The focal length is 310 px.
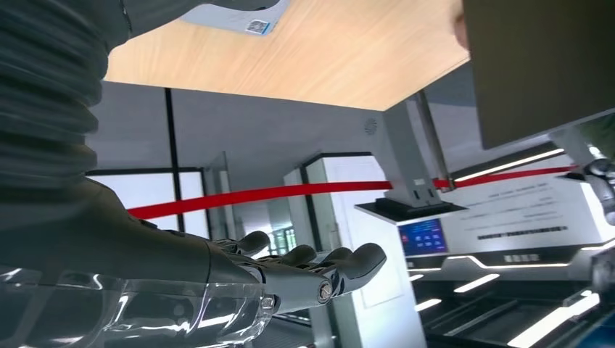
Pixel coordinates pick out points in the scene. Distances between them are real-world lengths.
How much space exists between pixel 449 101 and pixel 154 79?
294.8 centimetres

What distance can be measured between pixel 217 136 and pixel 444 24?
2.437m

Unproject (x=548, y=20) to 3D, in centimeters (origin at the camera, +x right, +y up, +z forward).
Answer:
(21.3, 13.8, 27.1)

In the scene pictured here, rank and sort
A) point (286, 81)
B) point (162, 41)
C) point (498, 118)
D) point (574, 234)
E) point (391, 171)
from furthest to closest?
point (574, 234) > point (391, 171) > point (286, 81) > point (162, 41) > point (498, 118)

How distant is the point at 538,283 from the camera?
5251mm

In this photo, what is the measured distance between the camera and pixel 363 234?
3.472m

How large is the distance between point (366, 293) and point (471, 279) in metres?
3.764

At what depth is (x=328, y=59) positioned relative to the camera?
53.1 centimetres

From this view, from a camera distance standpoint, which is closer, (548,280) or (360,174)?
(360,174)

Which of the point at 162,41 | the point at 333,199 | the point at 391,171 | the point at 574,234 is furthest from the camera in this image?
the point at 574,234

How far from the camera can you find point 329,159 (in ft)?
12.054

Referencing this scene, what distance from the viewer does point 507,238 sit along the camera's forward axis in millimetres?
5951

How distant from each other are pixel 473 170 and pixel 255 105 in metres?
4.758

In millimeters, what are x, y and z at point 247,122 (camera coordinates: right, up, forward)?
(-473, 450, 2526)

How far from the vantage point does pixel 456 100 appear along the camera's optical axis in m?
2.901

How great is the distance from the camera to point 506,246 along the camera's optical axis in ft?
19.602

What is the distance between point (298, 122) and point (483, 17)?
7.915 feet

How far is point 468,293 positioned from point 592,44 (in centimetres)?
626.3

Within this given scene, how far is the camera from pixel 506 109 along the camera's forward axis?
0.284 m

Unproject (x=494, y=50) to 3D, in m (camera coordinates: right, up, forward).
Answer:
(0.188, 0.127, 0.309)

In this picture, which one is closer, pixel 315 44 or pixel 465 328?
pixel 315 44

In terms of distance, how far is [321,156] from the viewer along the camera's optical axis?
12.128 feet

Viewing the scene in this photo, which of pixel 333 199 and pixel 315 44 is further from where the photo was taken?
pixel 333 199
